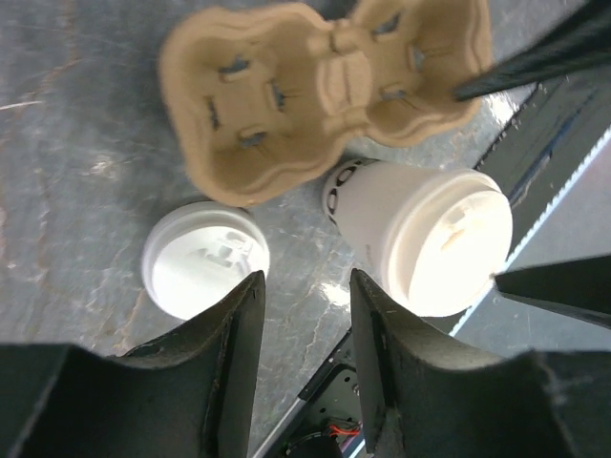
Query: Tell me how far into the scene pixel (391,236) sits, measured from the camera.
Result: 0.189 m
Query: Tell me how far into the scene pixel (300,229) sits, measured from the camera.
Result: 0.298 m
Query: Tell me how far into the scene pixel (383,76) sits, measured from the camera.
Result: 0.276 m
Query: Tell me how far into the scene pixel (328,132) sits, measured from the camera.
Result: 0.241 m
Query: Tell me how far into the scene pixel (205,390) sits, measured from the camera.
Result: 0.065 m
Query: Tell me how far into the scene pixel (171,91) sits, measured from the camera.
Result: 0.183 m
